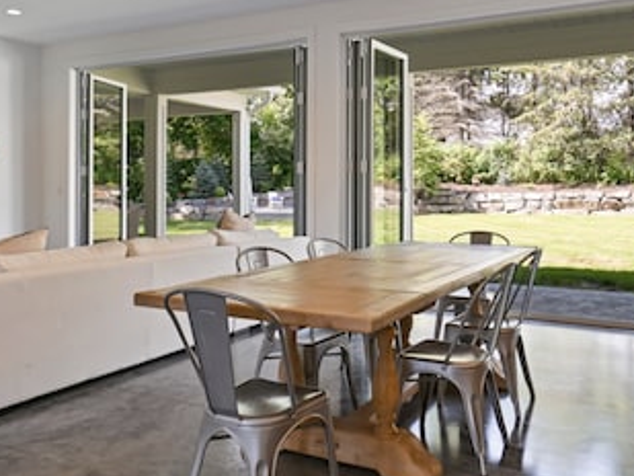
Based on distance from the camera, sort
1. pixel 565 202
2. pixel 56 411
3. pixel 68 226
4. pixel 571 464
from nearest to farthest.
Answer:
pixel 571 464
pixel 56 411
pixel 68 226
pixel 565 202

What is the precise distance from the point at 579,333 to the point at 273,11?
4.21m

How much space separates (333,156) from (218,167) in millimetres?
7031

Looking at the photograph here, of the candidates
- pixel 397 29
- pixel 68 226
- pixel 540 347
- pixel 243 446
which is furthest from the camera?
pixel 68 226

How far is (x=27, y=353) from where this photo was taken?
3522mm

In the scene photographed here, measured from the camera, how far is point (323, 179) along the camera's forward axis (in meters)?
6.13

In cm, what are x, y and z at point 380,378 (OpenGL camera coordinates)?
(27, -58, -271)

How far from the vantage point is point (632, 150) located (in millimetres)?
10480

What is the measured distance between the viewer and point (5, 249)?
3.83 metres

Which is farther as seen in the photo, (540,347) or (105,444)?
(540,347)

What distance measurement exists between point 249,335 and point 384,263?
2.06m

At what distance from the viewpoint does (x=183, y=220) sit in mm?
13266

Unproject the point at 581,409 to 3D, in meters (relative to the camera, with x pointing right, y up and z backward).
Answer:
(1.39, -0.89, -3.32)

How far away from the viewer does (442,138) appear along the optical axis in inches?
474

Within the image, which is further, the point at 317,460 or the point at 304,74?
the point at 304,74

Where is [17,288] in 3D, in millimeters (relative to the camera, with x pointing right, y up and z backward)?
(-1511, -239, -3408)

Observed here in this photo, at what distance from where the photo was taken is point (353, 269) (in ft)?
10.2

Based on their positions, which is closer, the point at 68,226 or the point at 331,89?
the point at 331,89

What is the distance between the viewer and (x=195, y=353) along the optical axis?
2161 mm

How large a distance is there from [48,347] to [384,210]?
3.63 metres

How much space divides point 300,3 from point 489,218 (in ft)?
21.3

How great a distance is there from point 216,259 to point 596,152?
8497 mm

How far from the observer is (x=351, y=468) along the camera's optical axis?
2.76 metres
